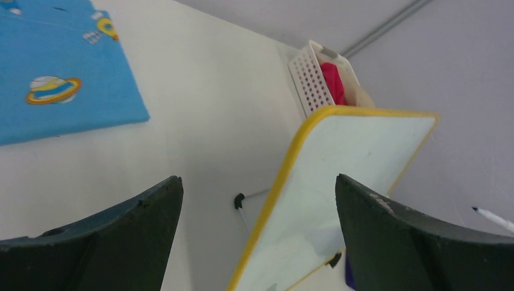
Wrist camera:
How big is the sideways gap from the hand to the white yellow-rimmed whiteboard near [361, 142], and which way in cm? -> right: 9.4
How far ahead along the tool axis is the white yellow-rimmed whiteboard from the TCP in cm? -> 7.3
